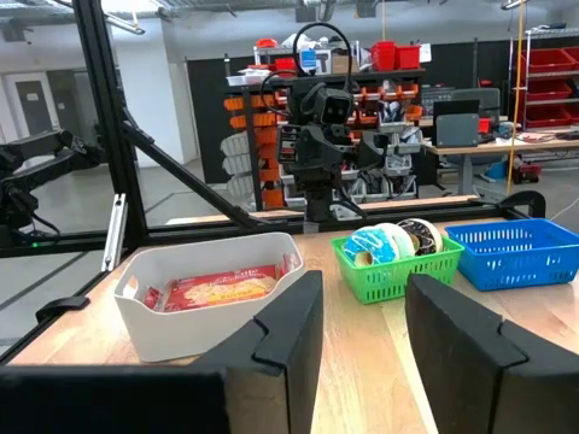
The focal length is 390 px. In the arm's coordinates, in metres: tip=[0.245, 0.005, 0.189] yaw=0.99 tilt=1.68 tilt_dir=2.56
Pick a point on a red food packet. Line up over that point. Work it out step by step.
Red food packet: at (212, 289)
Where the gripper would land: below the picture
Error right in the picture ≈ -0.154 m
Error up in the picture ≈ 0.314 m
Picture right, in the arm's axes = (cos(yaw), sin(yaw)) = (cos(0.99), sin(0.99)) = (0.549, 0.836)
Picture up, in the arm's axes = (-sin(yaw), cos(yaw)) = (-0.836, 0.549)
Move = error right × picture right + error up × picture up = -0.154 × (0.549, 0.836) + 0.314 × (-0.836, 0.549) = (-0.347, 0.044) m
New position = tip + move = (0.245, 0.005) + (-0.347, 0.044) = (-0.102, 0.049) m
Length of the move = √((-0.347)² + 0.044²) = 0.350 m
Already lined up (within 0.02 m)? 0.350 ≥ 0.02, so no
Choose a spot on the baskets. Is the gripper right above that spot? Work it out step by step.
Baskets: at (391, 281)
Where the gripper would land: below the picture
Error right in the picture ≈ 0.056 m
Error up in the picture ≈ 0.345 m
Picture right, in the arm's axes = (cos(yaw), sin(yaw)) = (cos(0.99), sin(0.99)) = (0.549, 0.836)
Picture up, in the arm's axes = (-sin(yaw), cos(yaw)) = (-0.836, 0.549)
Move = error right × picture right + error up × picture up = 0.056 × (0.549, 0.836) + 0.345 × (-0.836, 0.549) = (-0.258, 0.236) m
New position = tip + move = (0.245, 0.005) + (-0.258, 0.236) = (-0.013, 0.241) m
Length of the move = √((-0.258)² + 0.236²) = 0.350 m
Lined up (within 0.02 m)? 0.350 ≥ 0.02, so no
